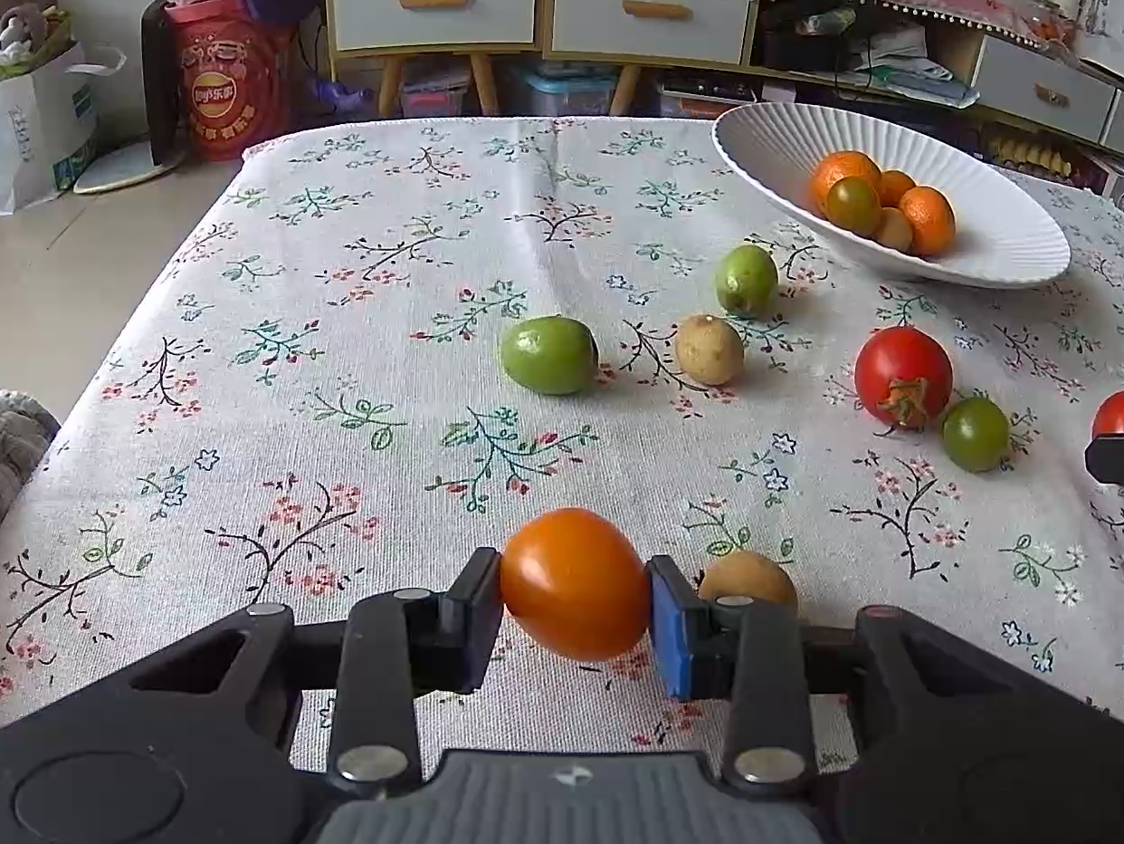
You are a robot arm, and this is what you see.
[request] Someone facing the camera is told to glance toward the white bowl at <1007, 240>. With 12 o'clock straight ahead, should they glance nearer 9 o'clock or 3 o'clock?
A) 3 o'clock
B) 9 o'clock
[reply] B)
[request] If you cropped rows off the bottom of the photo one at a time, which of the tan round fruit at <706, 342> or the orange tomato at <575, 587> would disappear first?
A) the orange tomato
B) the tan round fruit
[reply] A)
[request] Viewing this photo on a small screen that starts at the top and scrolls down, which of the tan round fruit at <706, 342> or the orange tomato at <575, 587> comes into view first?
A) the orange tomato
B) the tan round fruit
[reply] B)
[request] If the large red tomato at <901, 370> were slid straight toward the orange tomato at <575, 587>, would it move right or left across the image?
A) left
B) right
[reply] A)
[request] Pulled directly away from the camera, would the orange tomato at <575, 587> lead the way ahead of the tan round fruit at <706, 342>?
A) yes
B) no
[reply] B)
